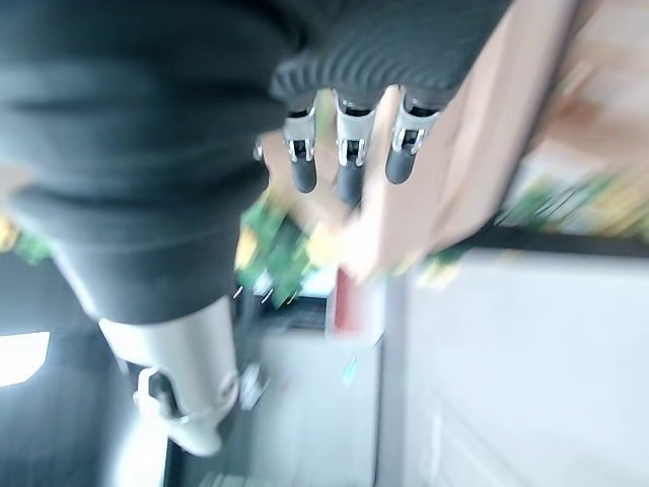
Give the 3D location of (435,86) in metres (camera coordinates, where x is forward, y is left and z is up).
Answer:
(0.080, -0.031, 0.043)

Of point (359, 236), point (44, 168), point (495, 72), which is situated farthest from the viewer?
point (359, 236)

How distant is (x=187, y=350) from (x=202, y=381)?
0.041 ft

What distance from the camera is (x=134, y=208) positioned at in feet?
0.169

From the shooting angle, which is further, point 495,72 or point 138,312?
point 495,72

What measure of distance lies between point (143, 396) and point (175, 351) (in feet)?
0.063

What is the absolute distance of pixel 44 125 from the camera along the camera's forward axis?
0.043 meters

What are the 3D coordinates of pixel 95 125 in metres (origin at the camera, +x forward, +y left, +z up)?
(0.043, 0.029, 0.018)

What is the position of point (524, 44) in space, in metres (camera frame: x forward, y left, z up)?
(0.159, -0.108, 0.107)

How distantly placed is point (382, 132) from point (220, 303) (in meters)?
0.132

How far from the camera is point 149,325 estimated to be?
2.82 inches

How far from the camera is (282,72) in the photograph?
6.4 centimetres

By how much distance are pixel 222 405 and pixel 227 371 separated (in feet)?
0.040

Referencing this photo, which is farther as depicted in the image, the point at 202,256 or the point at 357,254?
the point at 357,254

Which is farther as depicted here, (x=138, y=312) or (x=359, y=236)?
(x=359, y=236)

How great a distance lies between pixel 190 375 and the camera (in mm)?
83

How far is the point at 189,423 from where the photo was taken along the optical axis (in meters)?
0.093

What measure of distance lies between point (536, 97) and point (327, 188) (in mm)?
142

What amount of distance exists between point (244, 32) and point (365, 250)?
0.621ft

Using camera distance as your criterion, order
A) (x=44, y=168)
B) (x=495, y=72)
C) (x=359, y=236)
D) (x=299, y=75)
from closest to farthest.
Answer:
1. (x=44, y=168)
2. (x=299, y=75)
3. (x=495, y=72)
4. (x=359, y=236)

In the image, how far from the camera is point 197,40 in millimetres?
42

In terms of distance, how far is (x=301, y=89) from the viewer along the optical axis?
0.073 m

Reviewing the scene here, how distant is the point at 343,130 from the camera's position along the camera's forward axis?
0.394 ft
